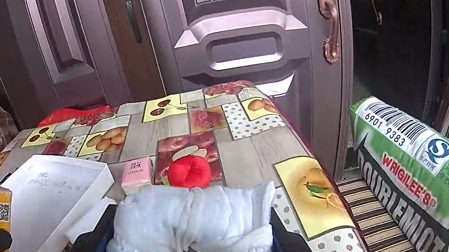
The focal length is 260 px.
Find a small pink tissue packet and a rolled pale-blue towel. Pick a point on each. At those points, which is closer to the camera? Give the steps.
Small pink tissue packet: pixel (139, 175), depth ≈ 42.9 cm
Rolled pale-blue towel: pixel (193, 227), depth ≈ 9.9 cm
Compare the depths: 9.9 < 42.9
Answer: rolled pale-blue towel
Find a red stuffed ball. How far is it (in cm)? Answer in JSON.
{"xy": [191, 172], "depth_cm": 38.7}
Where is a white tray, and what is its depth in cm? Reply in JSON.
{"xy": [55, 202], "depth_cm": 44.2}
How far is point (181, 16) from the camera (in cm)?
86.2
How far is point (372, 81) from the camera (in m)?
1.883
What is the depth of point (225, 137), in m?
0.525
